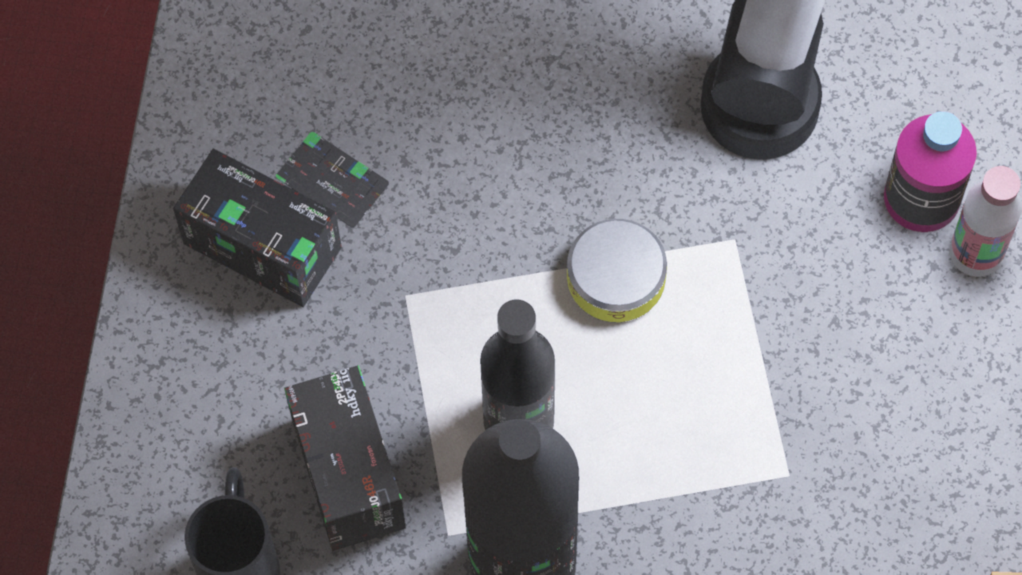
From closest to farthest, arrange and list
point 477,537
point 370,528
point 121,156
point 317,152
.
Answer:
point 477,537 → point 370,528 → point 317,152 → point 121,156

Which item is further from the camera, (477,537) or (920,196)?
(920,196)

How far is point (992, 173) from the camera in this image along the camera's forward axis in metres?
2.258

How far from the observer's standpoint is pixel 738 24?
2336 mm

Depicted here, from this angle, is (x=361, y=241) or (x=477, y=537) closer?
(x=477, y=537)

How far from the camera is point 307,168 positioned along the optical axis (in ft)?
7.946

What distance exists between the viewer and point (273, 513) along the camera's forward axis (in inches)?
90.64

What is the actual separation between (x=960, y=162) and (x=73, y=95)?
55.12 inches

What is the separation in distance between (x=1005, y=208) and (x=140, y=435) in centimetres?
74.3

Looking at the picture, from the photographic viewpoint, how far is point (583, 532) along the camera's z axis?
7.523 ft

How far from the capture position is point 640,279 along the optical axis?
234.1cm

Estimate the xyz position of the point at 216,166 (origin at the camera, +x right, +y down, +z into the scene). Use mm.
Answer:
(-248, -102, 2339)

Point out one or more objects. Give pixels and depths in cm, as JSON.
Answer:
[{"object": "bottle", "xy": [987, 223], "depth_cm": 228.2}]

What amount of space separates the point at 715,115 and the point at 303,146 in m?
0.360

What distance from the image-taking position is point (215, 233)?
2.324m

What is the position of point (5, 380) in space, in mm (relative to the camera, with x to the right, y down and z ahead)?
(-587, 108, 3221)

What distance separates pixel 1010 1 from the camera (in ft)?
8.130

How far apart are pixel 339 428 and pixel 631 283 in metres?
0.284
